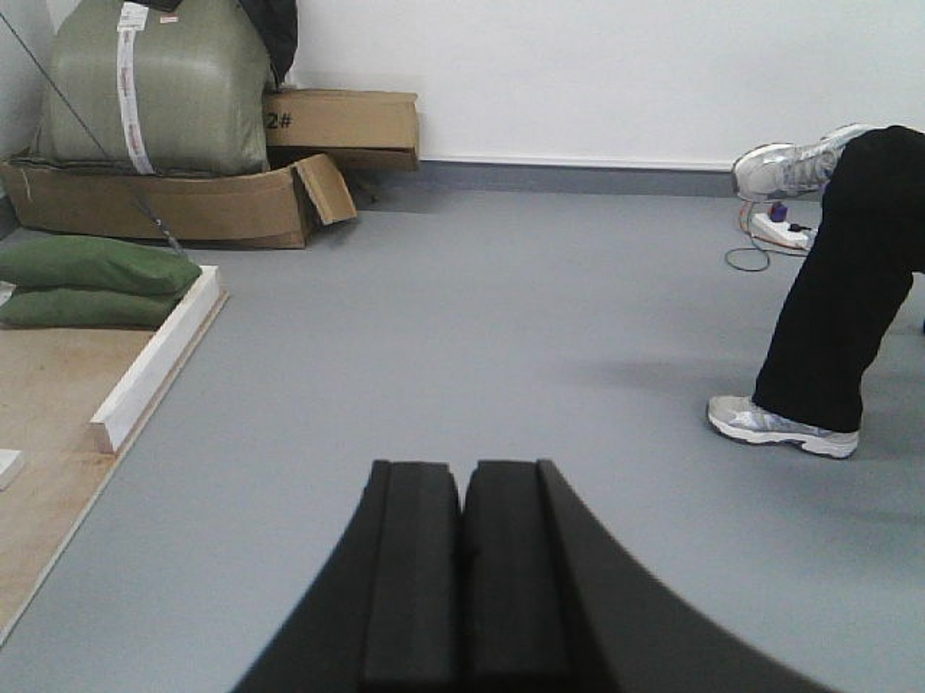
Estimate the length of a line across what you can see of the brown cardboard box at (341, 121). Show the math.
Physical size ≈ 24.5 cm
Edges: (340, 168), (342, 91)
Size in the image = √((342 - 340)² + (168 - 91)²) = 77 px
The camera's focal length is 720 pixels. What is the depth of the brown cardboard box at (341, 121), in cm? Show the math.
Distance from the camera = focal length · physical size / size in the image = 720 · 24.5 / 77 = 229.1 cm
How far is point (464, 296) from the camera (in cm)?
201.8
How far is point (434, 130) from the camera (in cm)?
261.7
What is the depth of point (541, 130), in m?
2.589
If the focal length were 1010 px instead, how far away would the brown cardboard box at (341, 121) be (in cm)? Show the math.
Distance from the camera = focal length · physical size / size in the image = 1010 · 24.5 / 77 = 321.4 cm
